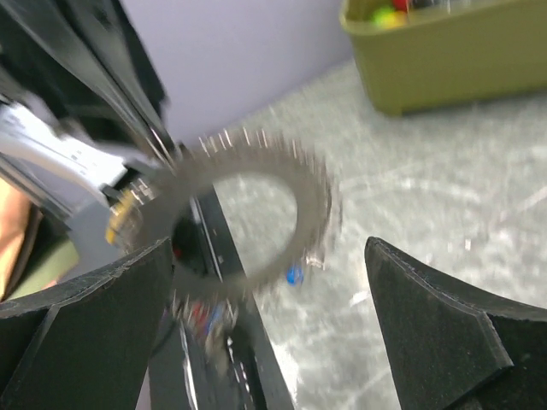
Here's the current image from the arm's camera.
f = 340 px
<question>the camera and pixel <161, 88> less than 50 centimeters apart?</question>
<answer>Yes.</answer>
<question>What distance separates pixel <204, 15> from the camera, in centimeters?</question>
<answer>Approx. 63.5 centimeters.</answer>
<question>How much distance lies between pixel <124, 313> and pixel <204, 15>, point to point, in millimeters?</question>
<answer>Approx. 667 millimeters.</answer>
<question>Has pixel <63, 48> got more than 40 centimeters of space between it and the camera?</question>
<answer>No.</answer>
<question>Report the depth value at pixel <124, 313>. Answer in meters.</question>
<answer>Approx. 0.104 meters.</answer>
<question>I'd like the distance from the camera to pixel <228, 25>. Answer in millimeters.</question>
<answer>Approx. 659 millimeters.</answer>
